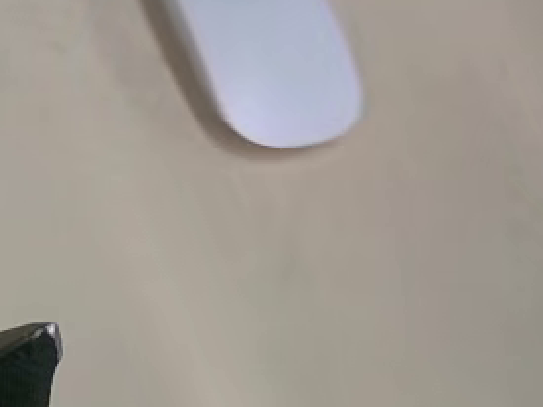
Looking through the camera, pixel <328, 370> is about 19.7 centimetres away.
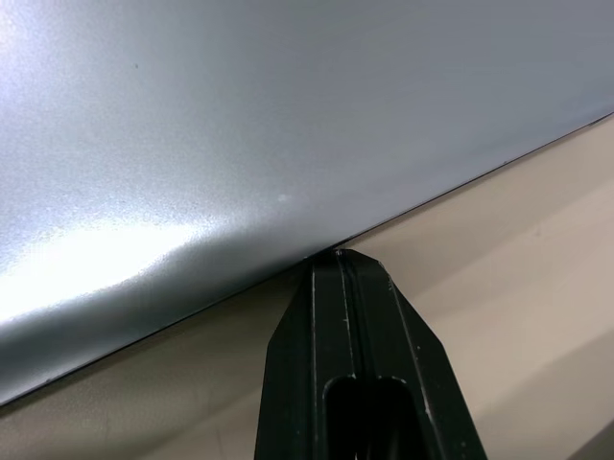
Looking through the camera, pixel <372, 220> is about 9.1 centimetres away.
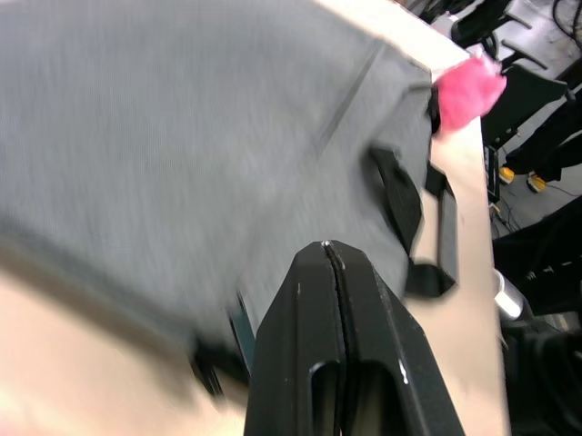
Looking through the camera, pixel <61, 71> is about 17.4 centimetres away.
